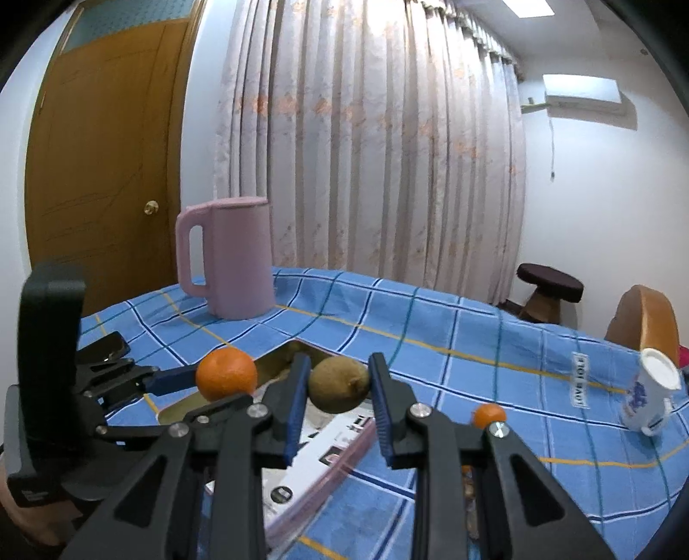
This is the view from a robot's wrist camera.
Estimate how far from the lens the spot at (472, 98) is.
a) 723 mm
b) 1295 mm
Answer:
b
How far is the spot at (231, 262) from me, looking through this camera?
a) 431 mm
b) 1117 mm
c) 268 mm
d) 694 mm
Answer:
a
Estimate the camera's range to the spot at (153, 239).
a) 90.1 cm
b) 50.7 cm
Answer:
a
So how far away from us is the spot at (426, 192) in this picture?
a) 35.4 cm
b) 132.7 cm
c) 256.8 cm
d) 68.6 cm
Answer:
b
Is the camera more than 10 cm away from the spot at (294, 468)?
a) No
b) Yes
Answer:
b
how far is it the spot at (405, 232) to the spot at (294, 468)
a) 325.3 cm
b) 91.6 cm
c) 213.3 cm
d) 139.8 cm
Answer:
d
